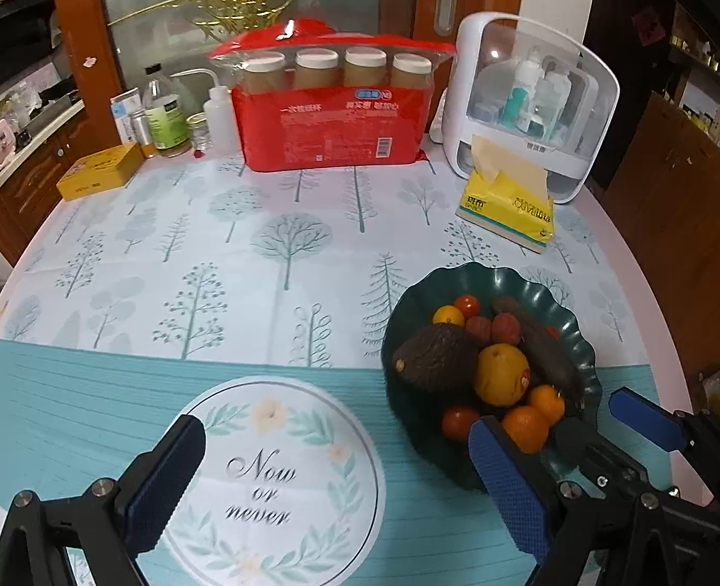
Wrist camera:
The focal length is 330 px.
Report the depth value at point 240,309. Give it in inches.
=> 13
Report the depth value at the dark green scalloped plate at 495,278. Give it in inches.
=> 14
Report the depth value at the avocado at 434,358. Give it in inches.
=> 10
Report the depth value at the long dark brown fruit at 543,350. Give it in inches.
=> 10
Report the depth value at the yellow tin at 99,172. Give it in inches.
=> 17
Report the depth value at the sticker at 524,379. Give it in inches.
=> 9
